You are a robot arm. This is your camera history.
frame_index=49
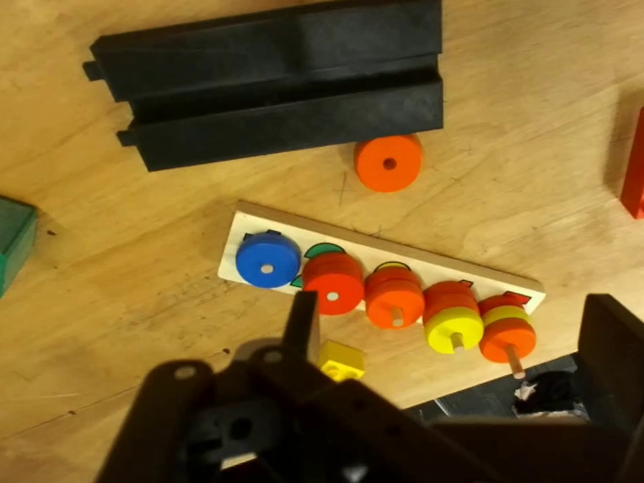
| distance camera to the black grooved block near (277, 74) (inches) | 9 |
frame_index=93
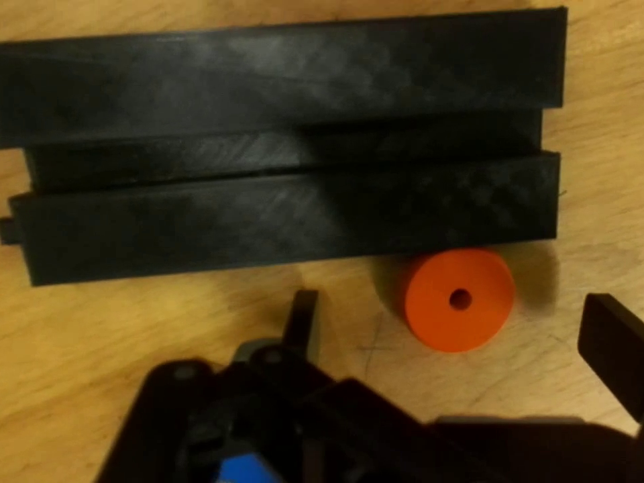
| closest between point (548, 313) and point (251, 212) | point (251, 212) |
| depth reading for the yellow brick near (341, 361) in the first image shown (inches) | 14 |
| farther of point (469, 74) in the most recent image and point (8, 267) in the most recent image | point (8, 267) in the most recent image |
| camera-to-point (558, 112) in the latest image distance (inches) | 6 |
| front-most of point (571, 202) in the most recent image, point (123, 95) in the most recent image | point (123, 95) in the most recent image |
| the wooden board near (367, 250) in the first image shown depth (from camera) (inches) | 12 |
